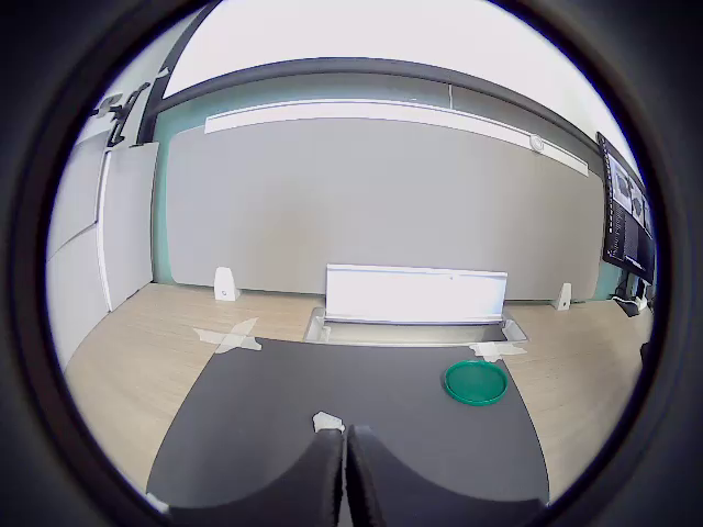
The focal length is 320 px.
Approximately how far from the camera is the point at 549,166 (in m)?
0.408

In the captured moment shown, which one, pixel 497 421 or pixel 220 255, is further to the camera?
pixel 220 255

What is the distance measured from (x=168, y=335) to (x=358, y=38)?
0.610 metres

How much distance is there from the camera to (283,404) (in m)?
0.297

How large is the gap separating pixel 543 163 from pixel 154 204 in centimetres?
82.9

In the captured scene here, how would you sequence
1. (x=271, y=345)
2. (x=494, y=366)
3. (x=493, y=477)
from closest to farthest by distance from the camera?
(x=493, y=477), (x=494, y=366), (x=271, y=345)

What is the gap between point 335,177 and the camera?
0.461 meters

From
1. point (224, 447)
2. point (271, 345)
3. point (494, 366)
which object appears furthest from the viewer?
point (271, 345)

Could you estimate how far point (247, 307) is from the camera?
51.4cm

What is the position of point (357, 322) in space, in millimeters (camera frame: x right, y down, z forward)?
(4, 79, 496)

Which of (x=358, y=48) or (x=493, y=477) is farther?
(x=358, y=48)

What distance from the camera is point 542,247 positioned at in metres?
0.466

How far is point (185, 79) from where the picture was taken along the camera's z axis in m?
0.401

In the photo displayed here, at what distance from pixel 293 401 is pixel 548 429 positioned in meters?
0.300

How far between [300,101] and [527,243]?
17.95 inches

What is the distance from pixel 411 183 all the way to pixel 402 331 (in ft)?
0.742

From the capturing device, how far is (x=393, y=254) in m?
0.498

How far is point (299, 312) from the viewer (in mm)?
508

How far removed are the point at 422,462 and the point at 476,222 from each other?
14.97 inches

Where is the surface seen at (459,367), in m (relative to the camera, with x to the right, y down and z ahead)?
(0.132, 0.120, 0.356)

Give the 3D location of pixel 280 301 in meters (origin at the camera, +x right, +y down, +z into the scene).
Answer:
(-0.131, 0.052, 0.544)

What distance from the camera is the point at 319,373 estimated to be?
1.165 ft

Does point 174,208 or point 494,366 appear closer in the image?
point 494,366
